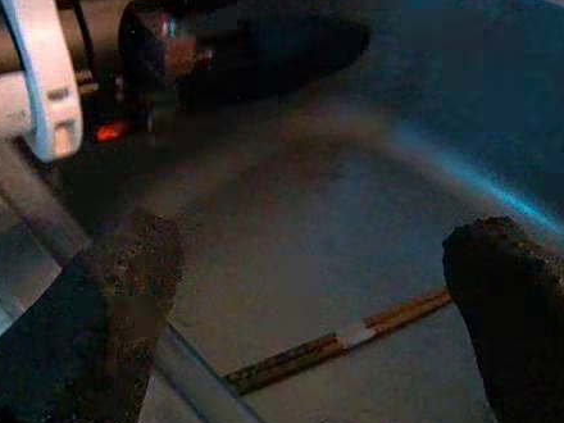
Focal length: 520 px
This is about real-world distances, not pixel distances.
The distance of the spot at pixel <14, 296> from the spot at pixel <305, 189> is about 31.4 cm.
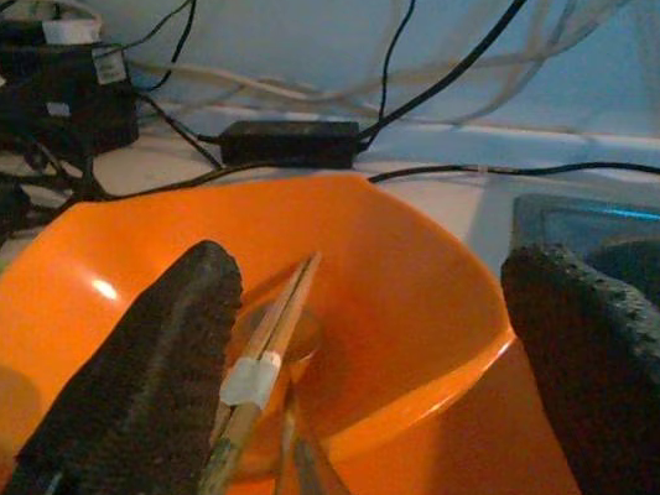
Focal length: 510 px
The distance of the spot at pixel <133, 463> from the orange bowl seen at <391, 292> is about 18.6 cm.
